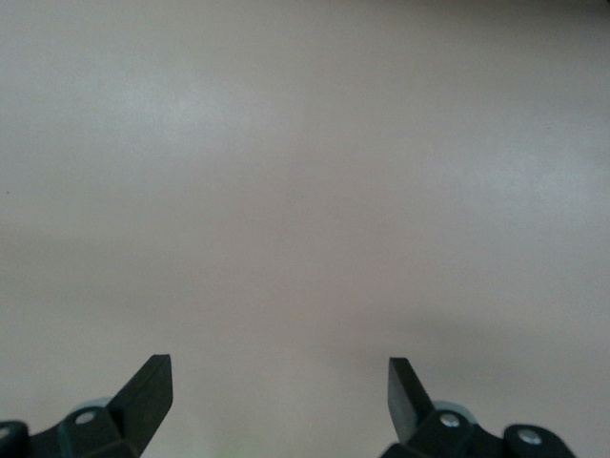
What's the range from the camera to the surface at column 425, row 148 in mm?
568 mm
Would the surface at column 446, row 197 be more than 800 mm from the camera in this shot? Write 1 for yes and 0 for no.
0
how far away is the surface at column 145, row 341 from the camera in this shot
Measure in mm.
609 mm
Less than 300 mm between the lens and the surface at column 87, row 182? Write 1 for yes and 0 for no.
0
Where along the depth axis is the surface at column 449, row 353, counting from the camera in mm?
599 mm
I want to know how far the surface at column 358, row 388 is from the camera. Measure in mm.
609 mm
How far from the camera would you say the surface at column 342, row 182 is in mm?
576 mm
